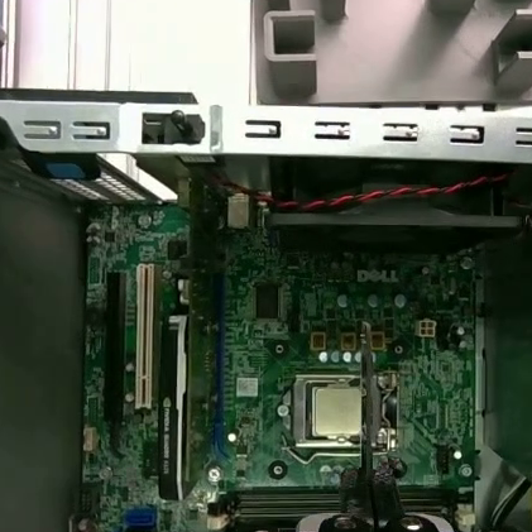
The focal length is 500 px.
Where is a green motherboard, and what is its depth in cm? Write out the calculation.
Pixel: (253, 322)
Edge pixels: (86, 381), (474, 381)
Size in the image = 474 - 86 = 388 px
Physical size ~ 24.2 cm
Distance = focal length * physical size / size in the image = 500 * 24.2 / 388 = 31.2 cm
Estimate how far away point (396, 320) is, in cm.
31.8
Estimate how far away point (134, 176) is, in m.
0.25
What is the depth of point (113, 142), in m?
0.16
